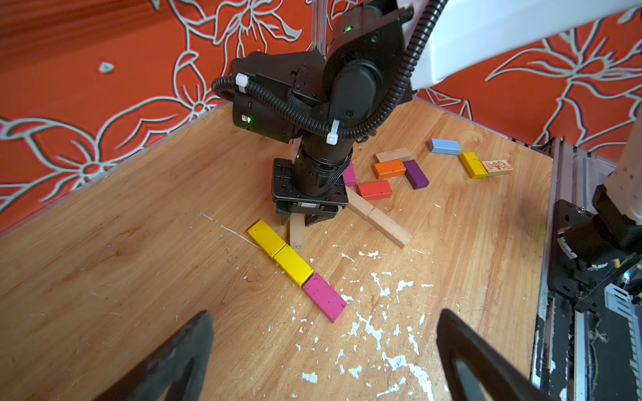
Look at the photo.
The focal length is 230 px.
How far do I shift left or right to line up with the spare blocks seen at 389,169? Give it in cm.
12.9 cm right
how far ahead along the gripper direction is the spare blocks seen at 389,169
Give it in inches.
14.3 in
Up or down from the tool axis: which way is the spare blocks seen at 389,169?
down
